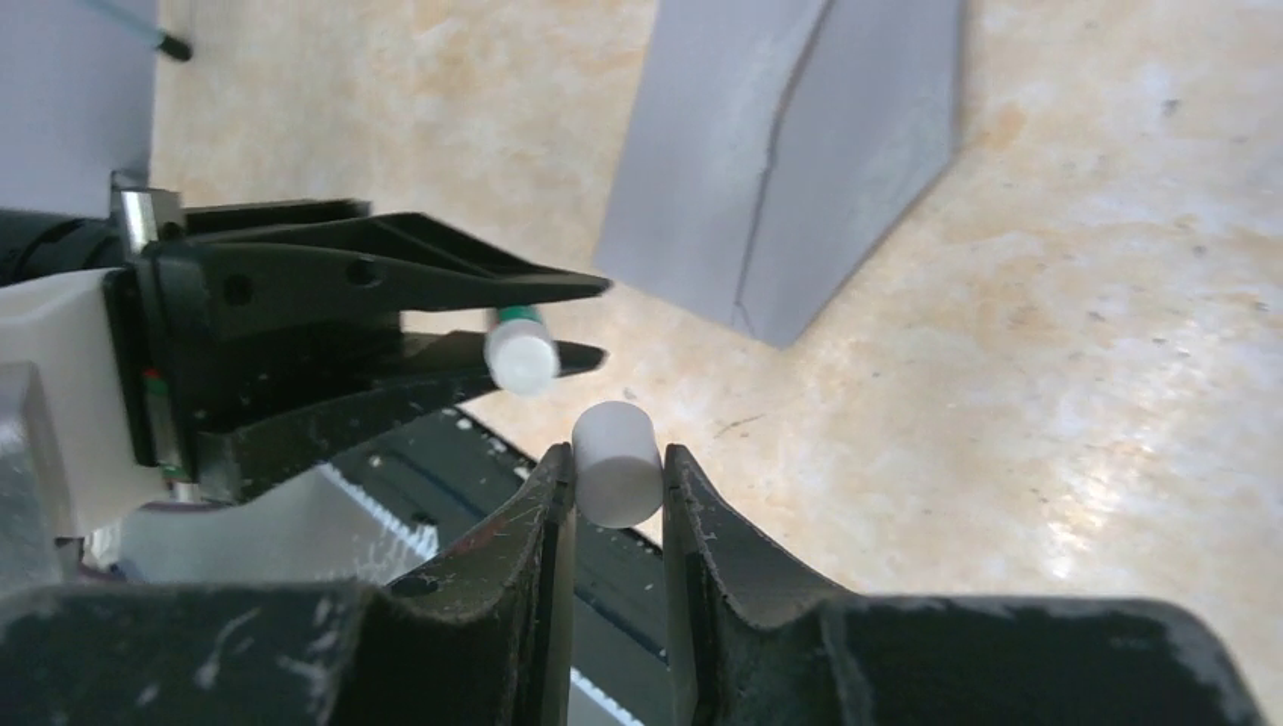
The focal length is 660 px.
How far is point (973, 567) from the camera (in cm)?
31.4
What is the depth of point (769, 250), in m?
0.336
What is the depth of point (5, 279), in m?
0.183
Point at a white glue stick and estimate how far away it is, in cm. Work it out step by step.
Location: (611, 437)
Endpoints: (613, 401), (622, 526)
Size in pixels = √((622 - 613)² + (526 - 401)²) = 125 px
Physical size ≈ 2.8 cm
Distance = focal length × physical size / size in pixels = 660 × 2.8 / 125 = 14.8 cm
